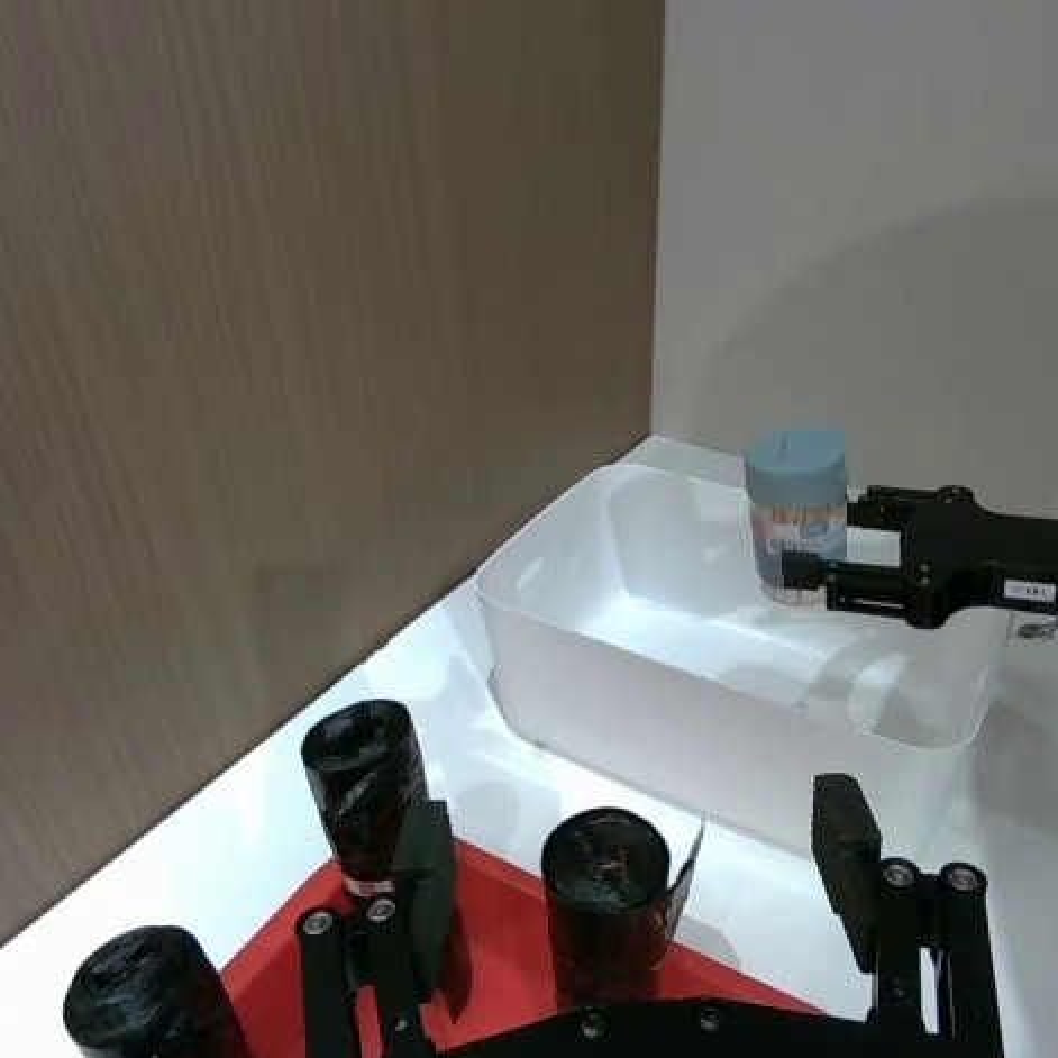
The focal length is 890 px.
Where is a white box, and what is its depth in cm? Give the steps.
Location: (650, 663)
Opposite edges: (493, 554), (965, 753)
Apparent size = √((965 − 493)² + (753 − 554)²) = 512 px
Physical size ≈ 29.4 cm
Depth = focal length × physical size / apparent size = 890 × 29.4 / 512 = 51.1 cm
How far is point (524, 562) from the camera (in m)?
0.59
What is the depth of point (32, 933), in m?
0.47
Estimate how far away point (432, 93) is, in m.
0.56
